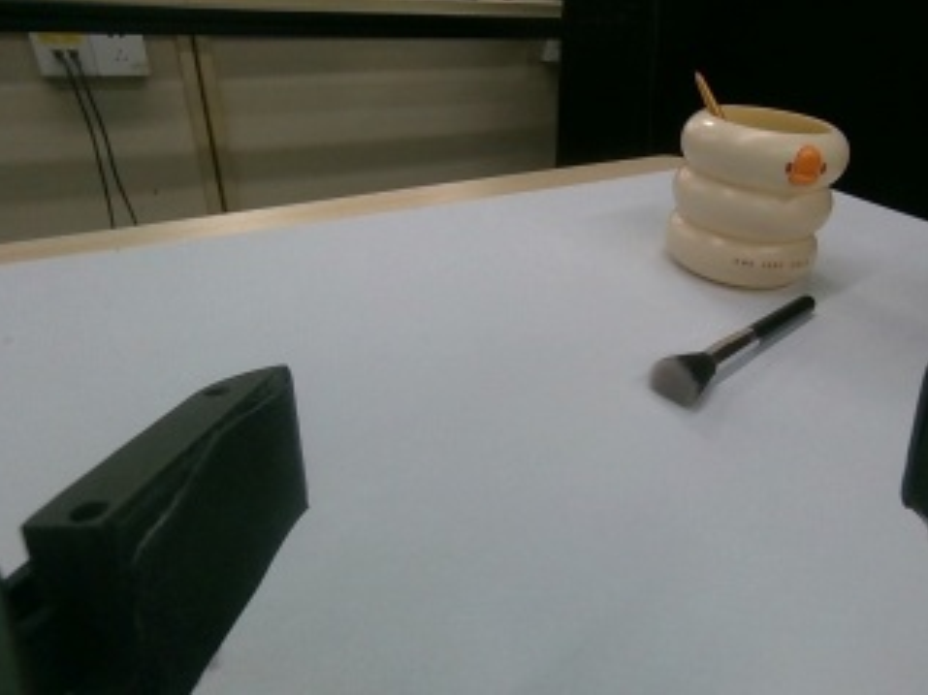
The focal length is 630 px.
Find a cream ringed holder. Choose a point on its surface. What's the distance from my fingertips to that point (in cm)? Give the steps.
Where the fingertips would meet: pixel (595, 382), depth: about 11.2 cm
Cream ringed holder: pixel (754, 199), depth: about 37.7 cm
Ahead = object depth - fingertip depth = 37.7 - 11.2 = 26.5 cm
Right of the fingertips: about 12.1 cm
Down from the fingertips: about -9.4 cm
Straight-line distance = sqrt(ahead^2 + right^2 + down^2) = sqrt(26.5^2 + 12.1^2 + (-9.4)^2) = 30.6 cm
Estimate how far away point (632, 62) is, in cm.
144.3
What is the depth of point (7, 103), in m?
1.11
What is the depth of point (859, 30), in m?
1.04
